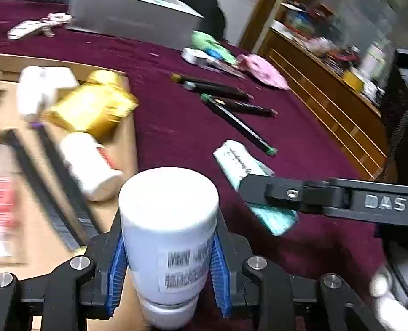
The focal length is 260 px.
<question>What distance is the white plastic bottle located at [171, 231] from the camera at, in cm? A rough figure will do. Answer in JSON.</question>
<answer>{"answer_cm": 8}</answer>
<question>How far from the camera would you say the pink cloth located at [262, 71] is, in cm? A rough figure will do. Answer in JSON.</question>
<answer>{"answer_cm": 62}</answer>
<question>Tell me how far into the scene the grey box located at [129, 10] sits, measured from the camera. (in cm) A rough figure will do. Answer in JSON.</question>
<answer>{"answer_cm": 45}</answer>
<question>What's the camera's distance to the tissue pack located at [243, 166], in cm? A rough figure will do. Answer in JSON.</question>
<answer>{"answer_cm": 19}</answer>
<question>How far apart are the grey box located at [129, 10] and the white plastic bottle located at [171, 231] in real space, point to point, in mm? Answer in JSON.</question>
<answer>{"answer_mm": 517}</answer>
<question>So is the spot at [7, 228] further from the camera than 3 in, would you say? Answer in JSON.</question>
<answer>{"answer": true}</answer>
